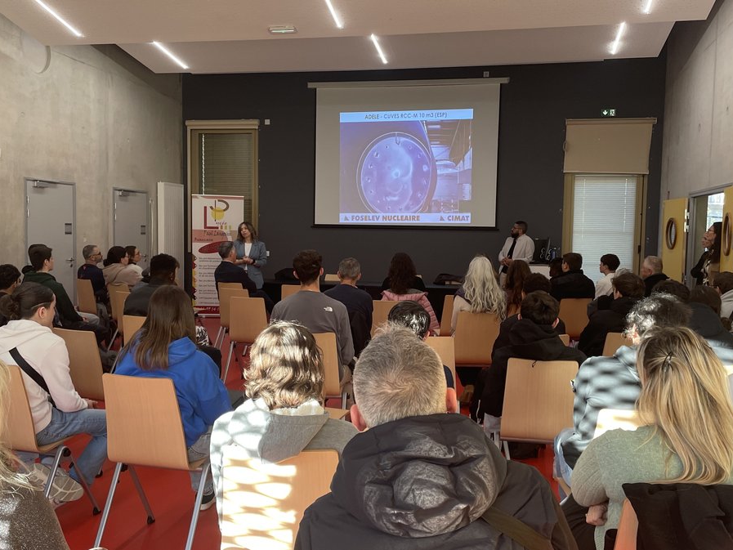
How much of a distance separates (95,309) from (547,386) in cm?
517

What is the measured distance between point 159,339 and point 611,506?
1963 millimetres

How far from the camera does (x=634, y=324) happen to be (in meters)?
2.84

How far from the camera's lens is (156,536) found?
3.02 m

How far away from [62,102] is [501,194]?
6432mm

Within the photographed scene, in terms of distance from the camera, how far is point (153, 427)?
8.68ft

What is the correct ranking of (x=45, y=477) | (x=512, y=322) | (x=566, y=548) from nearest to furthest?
(x=566, y=548) < (x=45, y=477) < (x=512, y=322)

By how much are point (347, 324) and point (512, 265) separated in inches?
55.6

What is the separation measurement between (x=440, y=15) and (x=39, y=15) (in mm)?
4020

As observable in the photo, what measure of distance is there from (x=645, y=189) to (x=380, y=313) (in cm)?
656

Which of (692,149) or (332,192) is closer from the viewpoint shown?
(692,149)

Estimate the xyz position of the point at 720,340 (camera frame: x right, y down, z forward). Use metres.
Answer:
(1.75, 0.32, 3.26)

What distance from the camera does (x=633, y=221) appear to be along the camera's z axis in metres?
10.3

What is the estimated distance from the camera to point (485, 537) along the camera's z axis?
1.12m

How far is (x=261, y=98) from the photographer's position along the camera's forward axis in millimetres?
11247

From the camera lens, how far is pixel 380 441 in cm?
114

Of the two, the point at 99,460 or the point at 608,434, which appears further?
the point at 99,460

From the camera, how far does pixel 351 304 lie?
192 inches

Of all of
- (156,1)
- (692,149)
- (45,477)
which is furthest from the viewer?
(692,149)

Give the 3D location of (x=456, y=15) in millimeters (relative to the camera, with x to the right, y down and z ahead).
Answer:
(884, -2557, 6506)

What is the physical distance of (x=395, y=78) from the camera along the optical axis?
1065 centimetres

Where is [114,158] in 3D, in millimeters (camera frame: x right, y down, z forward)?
(-3712, -1711, 9783)

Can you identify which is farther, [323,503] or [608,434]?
[608,434]
